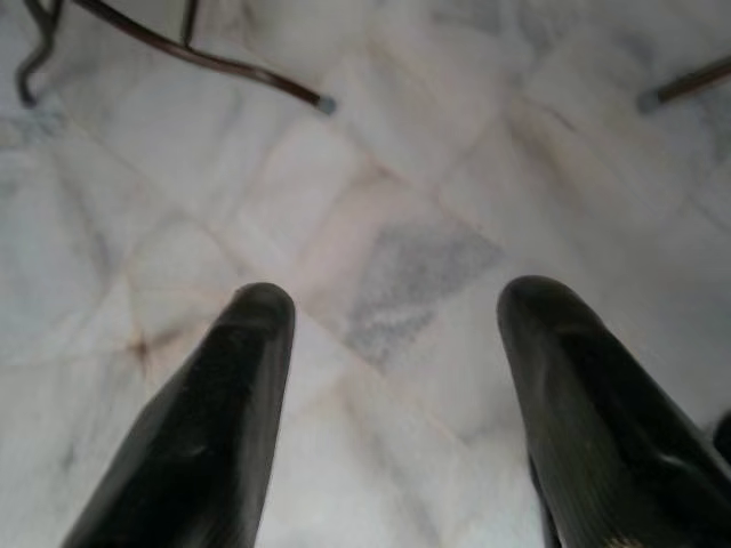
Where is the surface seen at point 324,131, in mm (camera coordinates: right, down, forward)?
(-73, -231, 751)

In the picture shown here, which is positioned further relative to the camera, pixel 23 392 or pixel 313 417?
pixel 23 392

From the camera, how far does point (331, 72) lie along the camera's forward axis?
0.78m

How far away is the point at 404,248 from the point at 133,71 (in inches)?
24.66

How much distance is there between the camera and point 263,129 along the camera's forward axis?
30.78 inches

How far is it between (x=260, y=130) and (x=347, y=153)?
0.551 feet

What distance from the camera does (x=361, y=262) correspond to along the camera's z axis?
68.4cm

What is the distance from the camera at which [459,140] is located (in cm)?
69.2

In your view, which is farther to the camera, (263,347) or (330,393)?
(330,393)

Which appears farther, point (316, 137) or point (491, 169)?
point (316, 137)

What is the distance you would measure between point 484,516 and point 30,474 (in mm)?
741

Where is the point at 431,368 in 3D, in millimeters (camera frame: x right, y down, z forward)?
(84, 129, 636)

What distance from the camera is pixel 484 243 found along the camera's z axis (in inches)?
25.50

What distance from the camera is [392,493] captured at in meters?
0.62

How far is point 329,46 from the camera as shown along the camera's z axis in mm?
789

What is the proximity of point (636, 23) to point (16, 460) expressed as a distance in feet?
4.13

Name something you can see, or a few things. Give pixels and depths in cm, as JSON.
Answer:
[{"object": "pale marble-tile floor", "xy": [388, 172], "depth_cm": 70.2}]

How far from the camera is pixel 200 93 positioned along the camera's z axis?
2.693 feet
